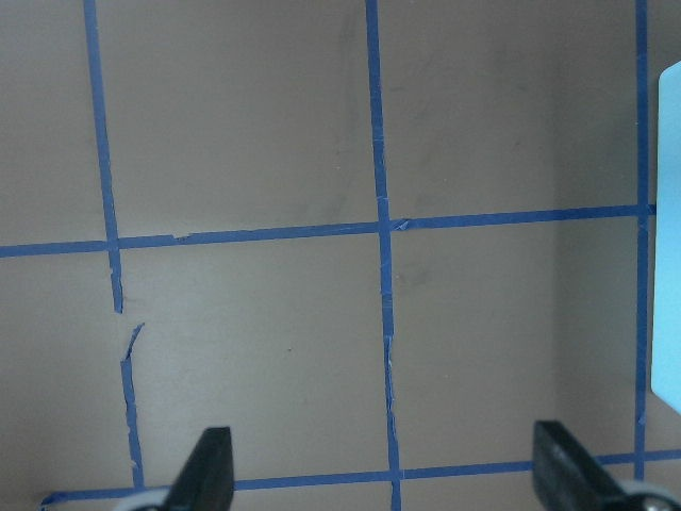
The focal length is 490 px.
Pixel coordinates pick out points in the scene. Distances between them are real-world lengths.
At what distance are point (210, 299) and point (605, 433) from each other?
1.306 ft

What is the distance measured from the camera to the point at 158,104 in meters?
0.431

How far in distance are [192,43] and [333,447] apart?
1.279 feet

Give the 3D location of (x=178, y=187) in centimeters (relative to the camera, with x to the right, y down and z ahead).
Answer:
(-15.1, -5.7, 43.9)

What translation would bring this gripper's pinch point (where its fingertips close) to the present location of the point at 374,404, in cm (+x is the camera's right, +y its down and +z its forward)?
(1.5, 8.4, 30.6)

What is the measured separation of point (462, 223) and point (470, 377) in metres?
0.146

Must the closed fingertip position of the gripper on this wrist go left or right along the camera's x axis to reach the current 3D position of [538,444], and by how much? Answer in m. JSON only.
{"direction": "right", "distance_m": 0.044}

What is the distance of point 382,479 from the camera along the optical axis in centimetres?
47.5

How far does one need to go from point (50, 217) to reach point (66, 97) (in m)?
0.107

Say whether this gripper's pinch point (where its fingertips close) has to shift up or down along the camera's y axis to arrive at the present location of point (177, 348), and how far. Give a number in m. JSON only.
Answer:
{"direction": "down", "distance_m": 0.029}

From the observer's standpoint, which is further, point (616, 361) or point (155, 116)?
point (616, 361)

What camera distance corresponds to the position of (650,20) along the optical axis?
428 mm

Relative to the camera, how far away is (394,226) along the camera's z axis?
0.446 metres

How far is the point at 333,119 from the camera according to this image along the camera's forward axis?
0.434 metres

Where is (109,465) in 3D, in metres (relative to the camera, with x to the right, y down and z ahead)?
(-0.228, 0.204, 0.469)

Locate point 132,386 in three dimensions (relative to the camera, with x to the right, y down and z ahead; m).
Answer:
(-0.201, 0.126, 0.460)

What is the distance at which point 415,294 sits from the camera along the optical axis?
454mm

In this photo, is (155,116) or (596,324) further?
(596,324)

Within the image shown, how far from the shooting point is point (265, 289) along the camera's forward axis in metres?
0.451

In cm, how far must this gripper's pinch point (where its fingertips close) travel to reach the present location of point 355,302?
29.5

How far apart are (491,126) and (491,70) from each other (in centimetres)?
4.8

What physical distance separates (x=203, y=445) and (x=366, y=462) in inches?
14.86

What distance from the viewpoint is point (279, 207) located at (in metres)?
0.443

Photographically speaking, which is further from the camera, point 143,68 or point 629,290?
point 629,290

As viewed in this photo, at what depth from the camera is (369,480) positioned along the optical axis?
0.475 meters
